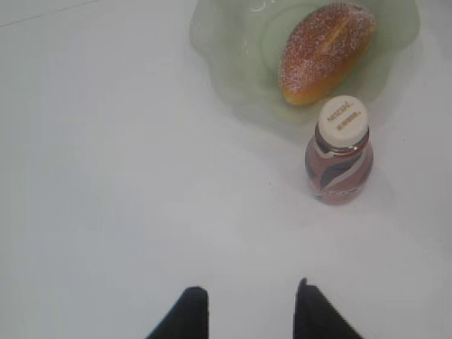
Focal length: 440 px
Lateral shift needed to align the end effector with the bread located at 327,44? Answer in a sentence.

Centering the tool tip on the bread located at 327,44 calls for a sideways translation of 7.3 cm right.

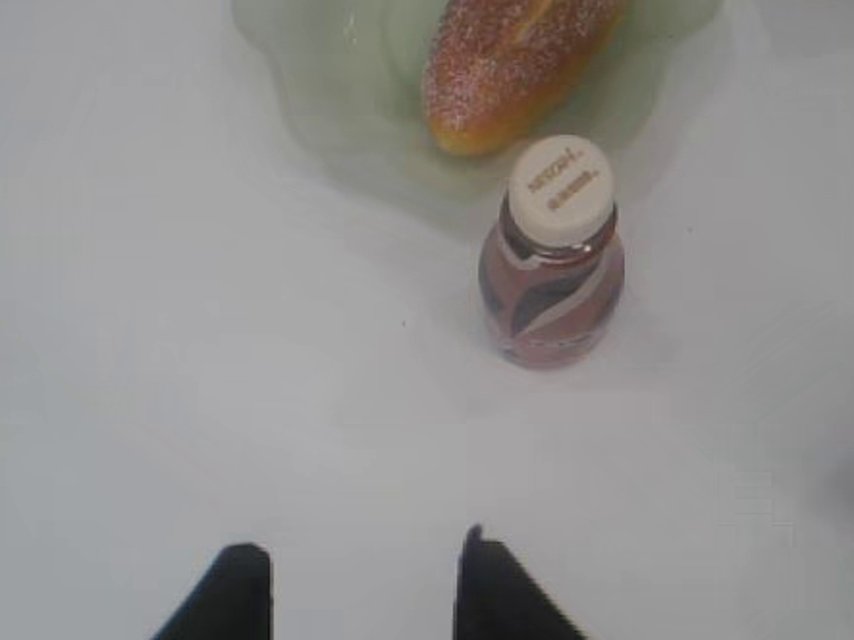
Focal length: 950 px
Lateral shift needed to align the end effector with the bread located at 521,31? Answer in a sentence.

Centering the tool tip on the bread located at 521,31 calls for a sideways translation of 7.1 cm right.

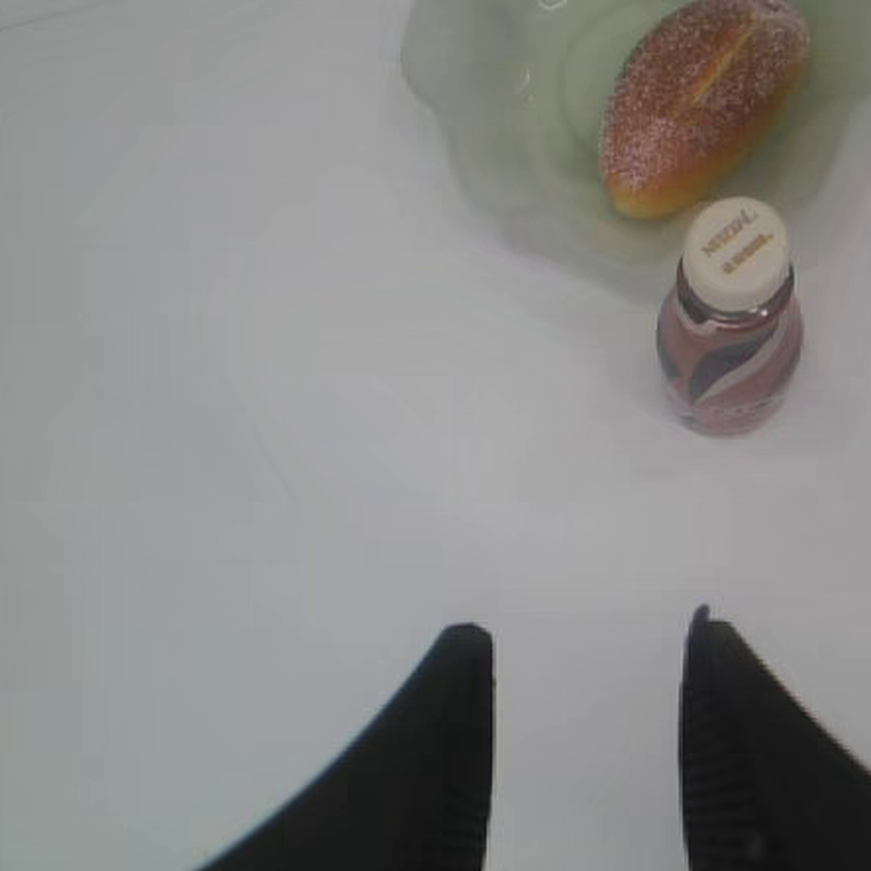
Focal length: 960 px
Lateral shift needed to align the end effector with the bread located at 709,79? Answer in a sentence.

Centering the tool tip on the bread located at 709,79 calls for a sideways translation of 5.5 cm right.

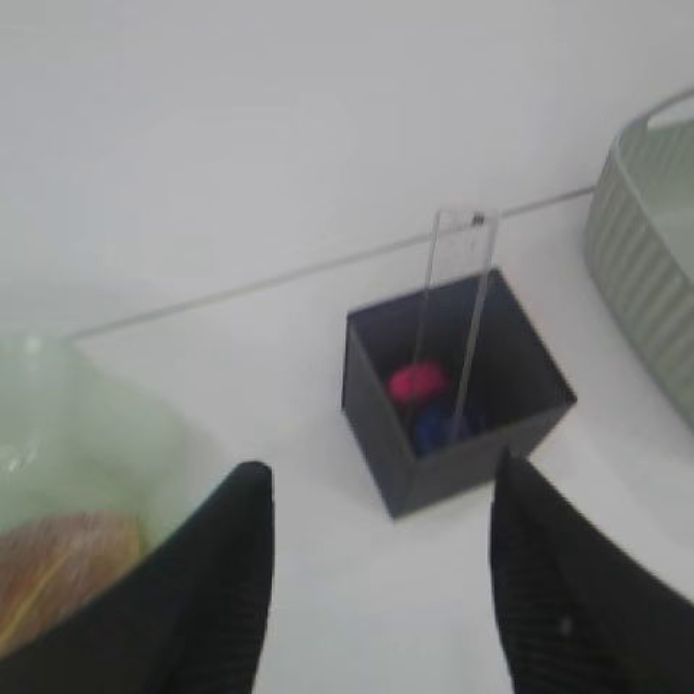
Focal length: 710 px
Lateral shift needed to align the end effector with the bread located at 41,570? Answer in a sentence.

Centering the tool tip on the bread located at 41,570 calls for a sideways translation of 13.2 cm left.

